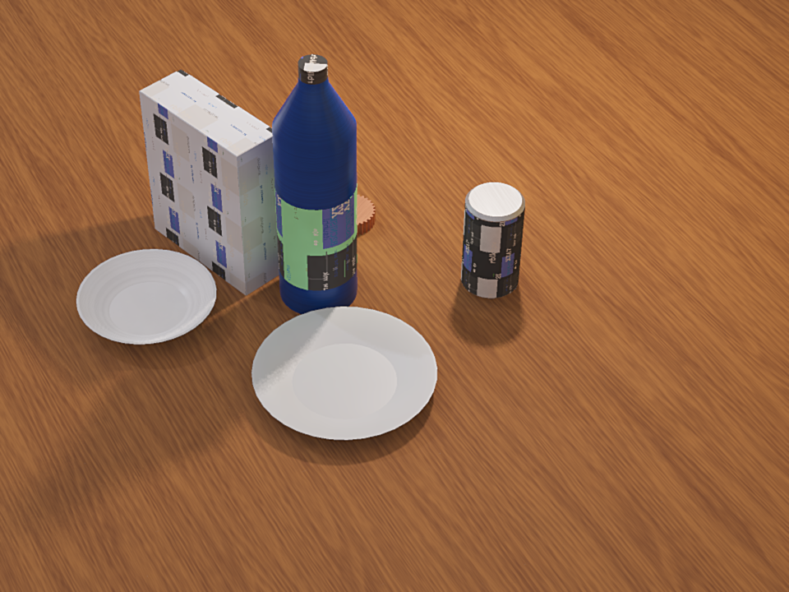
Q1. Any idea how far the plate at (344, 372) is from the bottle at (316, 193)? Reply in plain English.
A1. Straight-line distance, the plate at (344, 372) to the bottle at (316, 193): 0.20 m.

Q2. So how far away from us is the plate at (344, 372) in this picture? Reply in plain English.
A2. Along the camera's viewing axis, the plate at (344, 372) is 1.73 m out.

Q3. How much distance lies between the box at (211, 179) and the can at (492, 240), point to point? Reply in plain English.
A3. The estimated distance from the can at (492, 240) to the box at (211, 179) is 0.31 m.

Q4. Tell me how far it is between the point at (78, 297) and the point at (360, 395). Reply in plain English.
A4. Between the point at (78, 297) and the point at (360, 395), the distance is 0.34 m.

